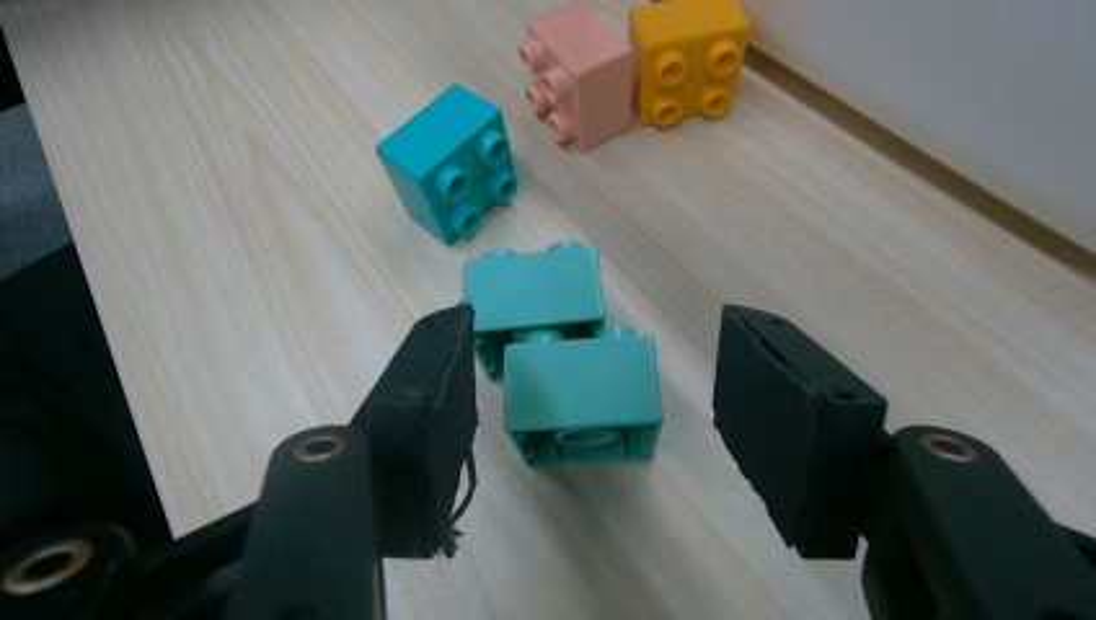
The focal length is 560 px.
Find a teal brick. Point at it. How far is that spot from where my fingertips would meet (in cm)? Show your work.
Where the fingertips would meet: pixel (591, 342), depth ≈ 11.2 cm
Teal brick: pixel (445, 158), depth ≈ 14.9 cm
Forward = object depth - fingertip depth = 14.9 - 11.2 = 3.7 cm
Right of the fingertips ≈ -3.6 cm
Down from the fingertips ≈ -4.7 cm
Total distance = √(forward² + right² + down²) = √(3.7² + (-3.6)² + (-4.7)²) = 7.0 cm
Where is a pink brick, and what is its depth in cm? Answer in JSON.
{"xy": [577, 55], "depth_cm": 16.1}
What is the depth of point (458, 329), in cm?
9.0
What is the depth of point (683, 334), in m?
0.15
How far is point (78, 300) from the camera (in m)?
0.27
